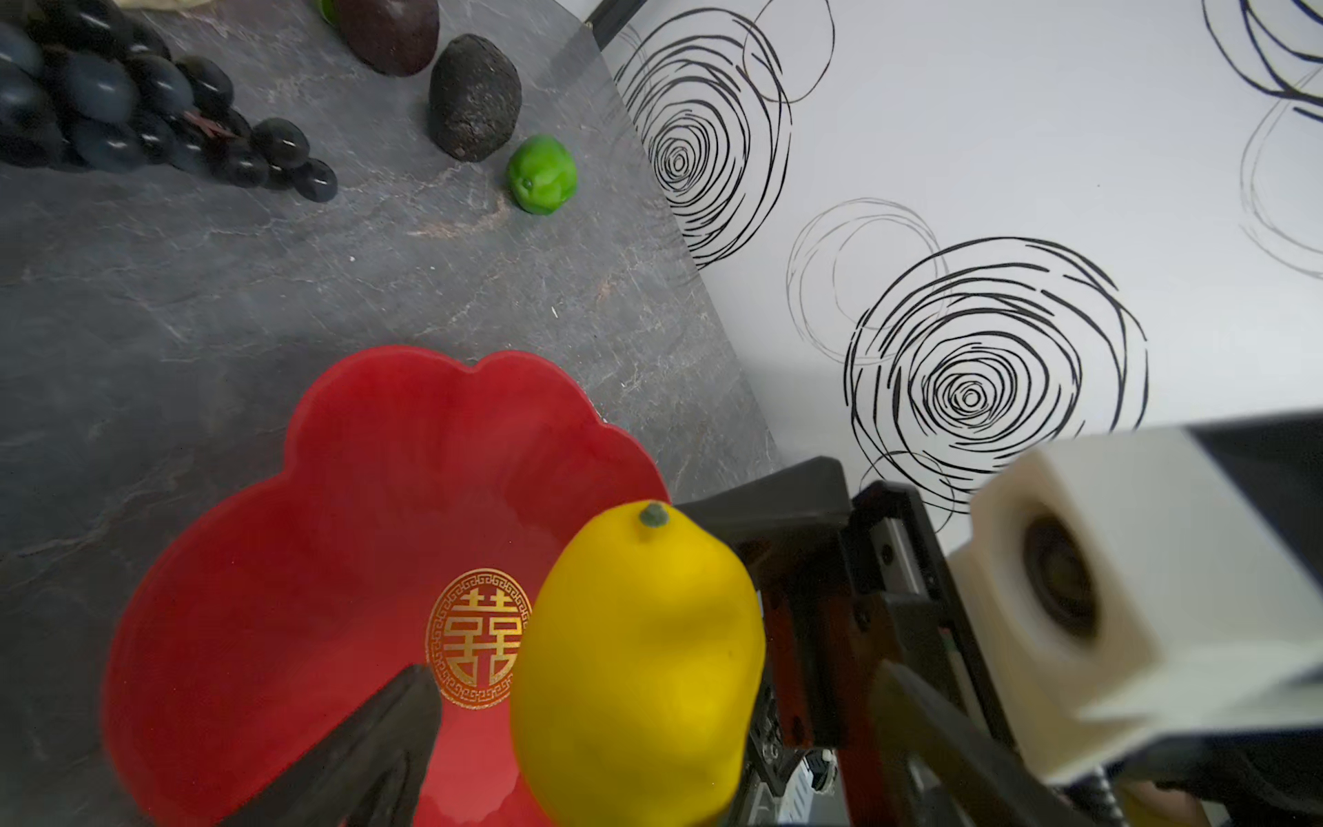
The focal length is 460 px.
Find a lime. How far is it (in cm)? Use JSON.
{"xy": [541, 174], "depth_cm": 34.9}
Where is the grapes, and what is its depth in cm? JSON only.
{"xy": [108, 94], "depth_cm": 14.5}
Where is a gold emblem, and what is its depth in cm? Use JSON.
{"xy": [477, 636], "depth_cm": 22.7}
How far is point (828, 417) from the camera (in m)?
0.68
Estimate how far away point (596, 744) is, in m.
0.09
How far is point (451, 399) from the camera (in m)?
0.22
